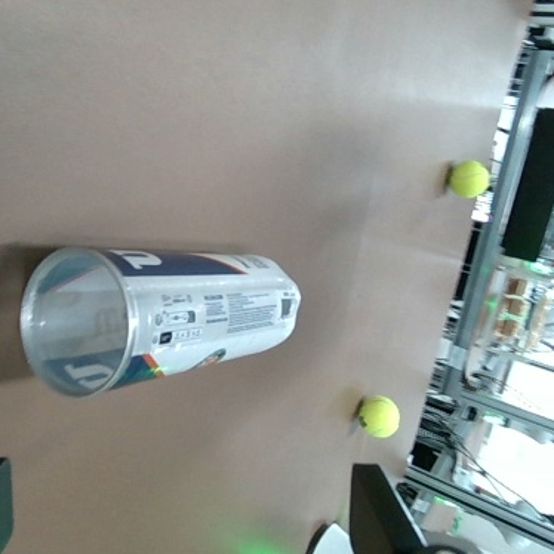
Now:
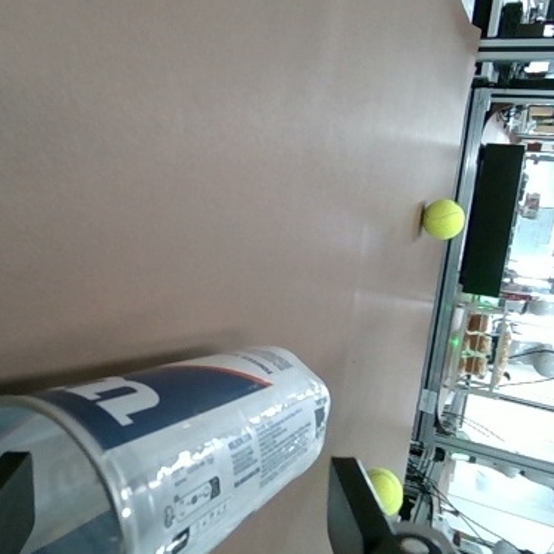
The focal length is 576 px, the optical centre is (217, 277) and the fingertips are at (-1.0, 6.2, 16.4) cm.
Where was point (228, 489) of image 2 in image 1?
[201, 322]
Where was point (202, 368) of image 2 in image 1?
[198, 257]
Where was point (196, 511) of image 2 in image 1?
[177, 325]
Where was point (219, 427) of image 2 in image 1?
[199, 285]
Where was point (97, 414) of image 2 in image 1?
[122, 261]
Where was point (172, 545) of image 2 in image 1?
[160, 338]
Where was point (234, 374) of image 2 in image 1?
[219, 262]
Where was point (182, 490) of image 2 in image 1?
[168, 309]
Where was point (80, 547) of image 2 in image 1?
[112, 353]
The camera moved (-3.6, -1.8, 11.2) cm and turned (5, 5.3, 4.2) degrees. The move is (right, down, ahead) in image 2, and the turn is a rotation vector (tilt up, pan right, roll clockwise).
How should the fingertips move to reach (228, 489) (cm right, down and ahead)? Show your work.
In image 1: (201, 322)
Lens distortion: small
Without the rotation = (201, 322) rotated by (-5, -5.3, -4.2) degrees = (152, 377)
Shift in y = 377 - 489 = -112 px
Pixels from centre = 377 - 277 = 100 px
Depth = (focal length * move down - pixels from centre * move ahead) / shift = (576 * (-1.8) - 100 * 11.2) / (-112) = (-1036.8 - 1120) / (-112) = -2156.8 / (-112) = 19.3 cm
Right of the camera = (x - centre x) * depth / focal length = (228 - 217) * 19.3 / 576 = 0.4 cm
Down from the camera = (y - centre y) * depth / focal length = (489 - 277) * 19.3 / 576 = 7.1 cm
From the fingertips = (right, down, depth) - fingertips = (0.4, 7.1, 19.3) - (-1.0, 6.2, 16.4) = (1.4, 0.9, 2.9) cm
If I closed now, would that point be between the fingertips? no
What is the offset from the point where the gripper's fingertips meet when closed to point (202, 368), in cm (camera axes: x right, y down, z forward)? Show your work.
In image 1: (198, 257)
Lens distortion: small
Without the rotation = (198, 257) rotated by (-5, -5.3, -4.2) degrees = (145, 311)
Shift in x = 145 - 202 = -57 px
Pixels from centre = 145 - 217 = -72 px
Depth = (focal length * move right - pixels from centre * move ahead) / shift = (576 * (-3.6) - (-72) * 11.2) / (-57) = (-2073.6 - (-806.4)) / (-57) = -1267.2 / (-57) = 22.2 cm
Right of the camera = (x - centre x) * depth / focal length = (202 - 217) * 22.2 / 576 = -0.6 cm
Down from the camera = (y - centre y) * depth / focal length = (368 - 277) * 22.2 / 576 = 3.5 cm
From the fingertips = (right, down, depth) - fingertips = (-0.6, 3.5, 22.2) - (-1.0, 6.2, 16.4) = (0.4, -2.7, 5.8) cm
If I closed now, would that point be between the fingertips? no
